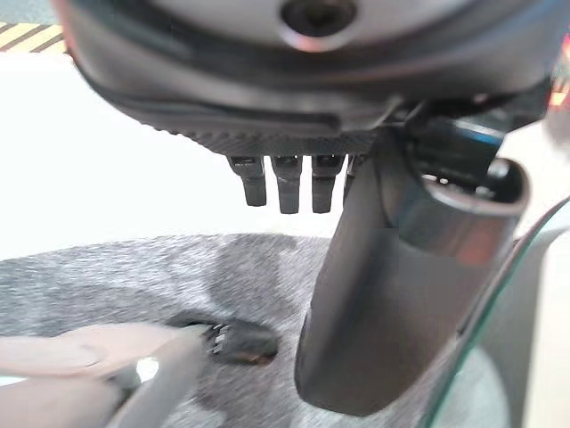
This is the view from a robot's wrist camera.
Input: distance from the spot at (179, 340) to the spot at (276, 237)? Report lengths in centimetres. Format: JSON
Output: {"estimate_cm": 26.9}
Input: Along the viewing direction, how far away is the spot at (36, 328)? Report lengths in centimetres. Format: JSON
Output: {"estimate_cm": 38.4}
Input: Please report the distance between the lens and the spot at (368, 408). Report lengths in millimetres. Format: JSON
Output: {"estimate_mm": 78}
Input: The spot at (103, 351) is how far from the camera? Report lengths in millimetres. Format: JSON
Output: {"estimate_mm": 179}
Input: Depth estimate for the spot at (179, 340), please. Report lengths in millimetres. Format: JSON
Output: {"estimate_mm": 254}
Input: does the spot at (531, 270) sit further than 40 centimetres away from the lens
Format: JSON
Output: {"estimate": false}
